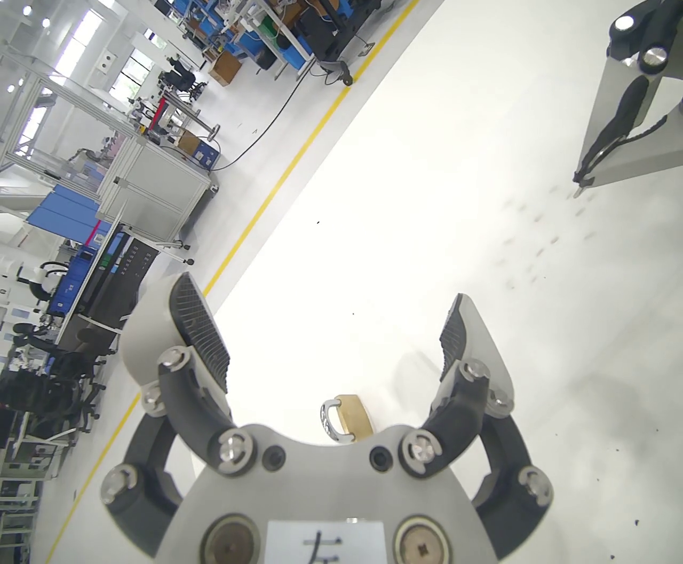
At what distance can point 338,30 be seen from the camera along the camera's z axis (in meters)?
2.12

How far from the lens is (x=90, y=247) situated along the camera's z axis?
95.08 inches

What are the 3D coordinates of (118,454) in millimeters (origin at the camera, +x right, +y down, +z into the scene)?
(-2145, 1721, 2368)

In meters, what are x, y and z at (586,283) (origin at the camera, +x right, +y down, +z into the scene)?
(0.191, 0.001, 0.182)

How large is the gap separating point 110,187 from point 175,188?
598 mm

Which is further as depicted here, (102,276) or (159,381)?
(102,276)

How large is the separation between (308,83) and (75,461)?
5508 millimetres

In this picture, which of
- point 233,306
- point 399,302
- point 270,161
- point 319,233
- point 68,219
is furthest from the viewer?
point 68,219

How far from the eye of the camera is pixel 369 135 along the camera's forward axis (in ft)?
1.28

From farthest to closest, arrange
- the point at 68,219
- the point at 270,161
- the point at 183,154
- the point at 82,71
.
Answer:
1. the point at 82,71
2. the point at 68,219
3. the point at 183,154
4. the point at 270,161

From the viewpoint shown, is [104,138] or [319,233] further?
[104,138]

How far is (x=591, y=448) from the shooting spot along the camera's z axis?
152mm

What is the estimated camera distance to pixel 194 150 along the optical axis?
326.7 cm

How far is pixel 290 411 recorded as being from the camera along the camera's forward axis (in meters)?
0.31

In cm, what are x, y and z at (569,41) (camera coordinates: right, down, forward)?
(25.9, -26.4, 24.1)

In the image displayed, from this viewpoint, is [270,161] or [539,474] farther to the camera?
[270,161]

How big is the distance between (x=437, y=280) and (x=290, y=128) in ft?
8.48

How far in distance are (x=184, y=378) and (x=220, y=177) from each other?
11.573ft

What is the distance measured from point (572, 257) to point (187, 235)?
3.56m

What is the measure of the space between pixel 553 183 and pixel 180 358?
30.1cm

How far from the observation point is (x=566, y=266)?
0.19 m

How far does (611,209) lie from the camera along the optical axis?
0.605 feet

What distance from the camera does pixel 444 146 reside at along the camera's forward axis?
0.30 meters
